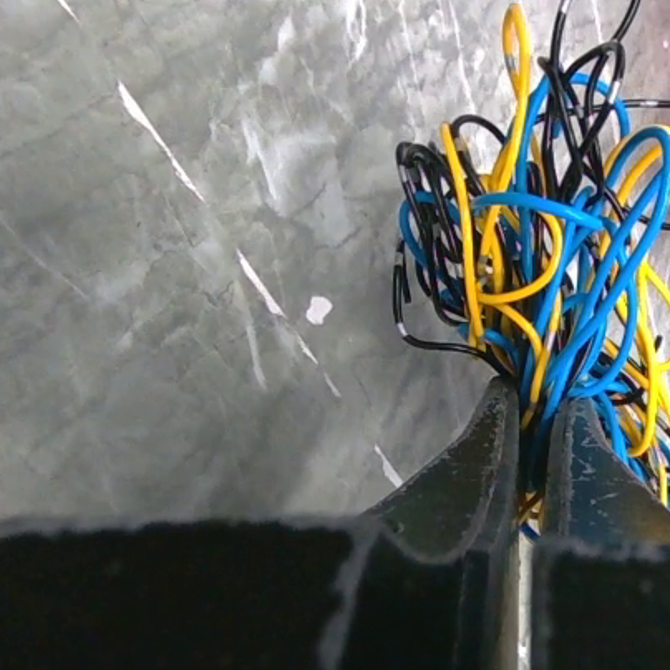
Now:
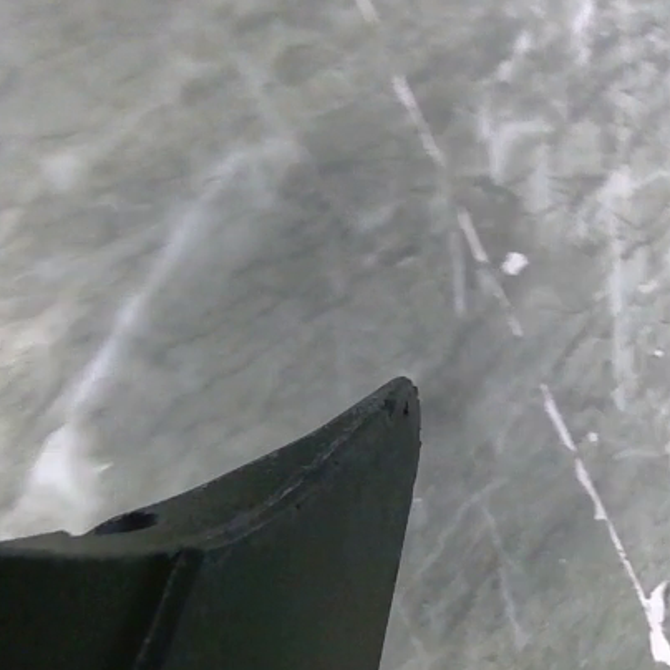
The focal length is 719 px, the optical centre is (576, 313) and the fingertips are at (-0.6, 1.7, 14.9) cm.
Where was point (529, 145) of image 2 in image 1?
[313, 161]
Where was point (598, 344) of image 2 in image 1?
[429, 384]
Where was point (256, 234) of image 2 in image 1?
out of view
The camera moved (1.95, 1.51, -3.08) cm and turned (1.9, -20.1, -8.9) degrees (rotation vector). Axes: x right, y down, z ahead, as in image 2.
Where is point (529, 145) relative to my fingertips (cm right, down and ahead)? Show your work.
In image 1: (313, 161)
Lens distortion: small
Without the rotation = (313, 161) rotated by (-1.9, 20.1, 8.9) degrees = (599, 176)
Disparity in x = 599 - 529 = 70 px
Pixels from centre = 599 - 576 = 23 px
Depth = (focal length * move right - pixels from centre * move ahead) / disparity = (719 * 1.95 - 23 * (-3.08)) / 70 = (1402.05 - (-70.84)) / 70 = 1472.89 / 70 = 21.0 cm
Right of the camera = (x - centre x) * depth / focal length = (529 - 576) * 21.0 / 719 = -1.4 cm
Down from the camera = (y - centre y) * depth / focal length = (145 - 313) * 21.0 / 719 = -4.9 cm
Offset = (right, down, depth) - fingertips = (-1.4, -4.9, 21.0) - (-0.6, 1.7, 14.9) = (-0.8, -6.6, 6.1) cm
Is that point where the fingertips would close? no
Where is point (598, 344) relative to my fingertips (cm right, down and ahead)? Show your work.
In image 1: (429, 384)
Lens distortion: small
Without the rotation = (429, 384) rotated by (-1.9, 20.1, 8.9) degrees = (672, 404)
Disparity in x = 672 - 598 = 74 px
Pixels from centre = 672 - 576 = 96 px
Depth = (focal length * move right - pixels from centre * move ahead) / disparity = (719 * 1.95 - 96 * (-3.08)) / 74 = (1402.05 - (-295.68)) / 74 = 1697.73 / 74 = 22.9 cm
Right of the camera = (x - centre x) * depth / focal length = (598 - 576) * 22.9 / 719 = 0.7 cm
Down from the camera = (y - centre y) * depth / focal length = (344 - 313) * 22.9 / 719 = 1.0 cm
Offset = (right, down, depth) - fingertips = (0.7, 1.0, 22.9) - (-0.6, 1.7, 14.9) = (1.3, -0.7, 8.0) cm
Is that point where the fingertips would close? no
